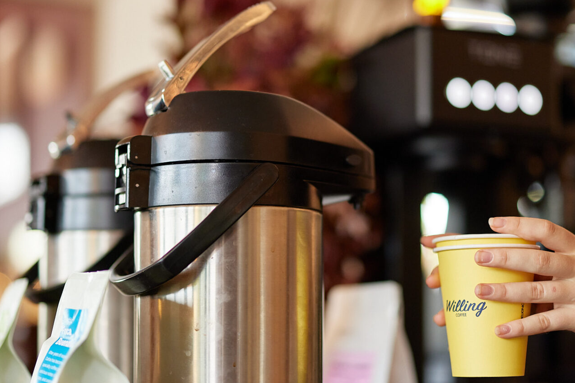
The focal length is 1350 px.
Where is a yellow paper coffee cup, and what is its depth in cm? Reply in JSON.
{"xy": [477, 312], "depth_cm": 107.2}
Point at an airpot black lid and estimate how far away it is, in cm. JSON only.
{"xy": [244, 143], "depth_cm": 109.7}
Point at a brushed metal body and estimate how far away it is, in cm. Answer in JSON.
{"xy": [232, 327], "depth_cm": 108.0}
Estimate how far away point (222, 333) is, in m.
1.08
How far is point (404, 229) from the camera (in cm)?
162.9
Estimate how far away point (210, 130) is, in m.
1.10
